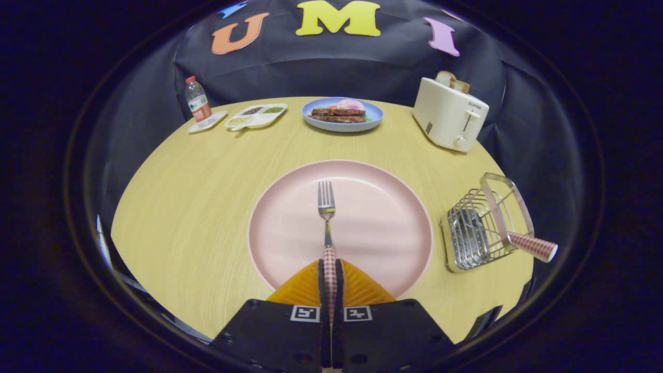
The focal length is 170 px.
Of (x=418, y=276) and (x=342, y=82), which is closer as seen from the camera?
(x=418, y=276)

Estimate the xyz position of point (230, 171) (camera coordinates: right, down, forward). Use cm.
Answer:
(-18.1, -3.7, 24.3)

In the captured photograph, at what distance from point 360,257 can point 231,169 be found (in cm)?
25.3

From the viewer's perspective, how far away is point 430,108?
311 millimetres

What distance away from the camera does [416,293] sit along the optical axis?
126 millimetres

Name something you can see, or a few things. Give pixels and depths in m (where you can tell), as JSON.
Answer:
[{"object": "checked-handled utensil", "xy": [533, 246]}, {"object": "round pink plate", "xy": [383, 228], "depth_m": 0.181}, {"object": "steel fork", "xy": [326, 217], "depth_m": 0.188}, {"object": "wire cutlery holder", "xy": [479, 228]}]

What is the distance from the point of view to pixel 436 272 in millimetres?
142

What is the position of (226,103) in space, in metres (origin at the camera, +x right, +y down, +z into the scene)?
(-0.537, -0.486, 0.570)

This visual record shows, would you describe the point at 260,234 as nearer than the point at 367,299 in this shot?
No

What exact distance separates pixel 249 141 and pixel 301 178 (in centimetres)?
20.1

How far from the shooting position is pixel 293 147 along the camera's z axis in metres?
0.294

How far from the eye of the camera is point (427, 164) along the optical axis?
28.6 centimetres

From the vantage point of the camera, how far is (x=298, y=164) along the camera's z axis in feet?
0.855

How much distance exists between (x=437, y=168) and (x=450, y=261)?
21.1 centimetres

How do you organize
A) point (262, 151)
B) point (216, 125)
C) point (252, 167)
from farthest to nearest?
point (216, 125) > point (262, 151) > point (252, 167)

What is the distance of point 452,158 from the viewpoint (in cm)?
31.4

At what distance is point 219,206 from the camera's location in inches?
7.53

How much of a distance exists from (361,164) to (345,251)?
13.0cm
